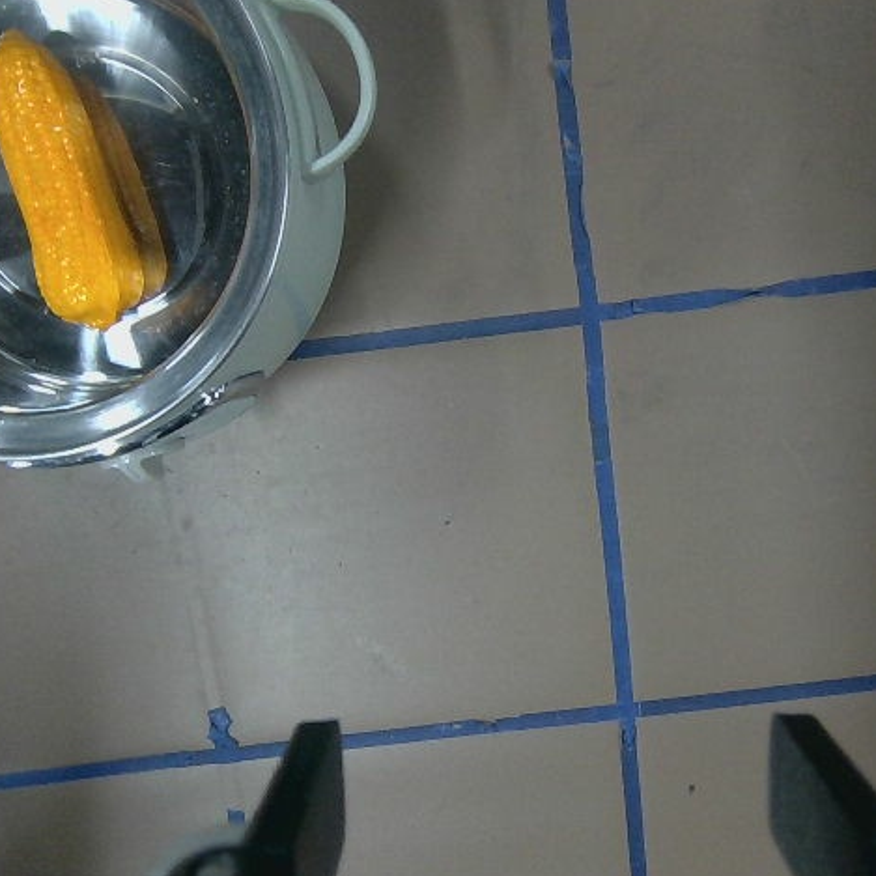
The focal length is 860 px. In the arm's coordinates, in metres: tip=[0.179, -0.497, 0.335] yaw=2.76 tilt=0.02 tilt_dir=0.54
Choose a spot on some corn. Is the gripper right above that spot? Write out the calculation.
Corn: at (83, 241)
Going straight down, the gripper lands at: (519, 475)
Offset right in the picture ≈ -0.196 m
Offset up in the picture ≈ 0.124 m
Picture right, in the arm's axes = (cos(yaw), sin(yaw)) = (cos(2.76), sin(2.76)) = (-0.928, 0.372)
Picture up, in the arm's axes = (-sin(yaw), cos(yaw)) = (-0.372, -0.928)
Move = offset right × picture right + offset up × picture up = -0.196 × (-0.928, 0.372) + 0.124 × (-0.372, -0.928) = (0.136, -0.188) m
New position = tip + move = (0.179, -0.497) + (0.136, -0.188) = (0.315, -0.685) m
Length of the move = √(0.136² + (-0.188)²) = 0.232 m
Lined up (within 0.02 m)? 0.232 ≥ 0.02, so no
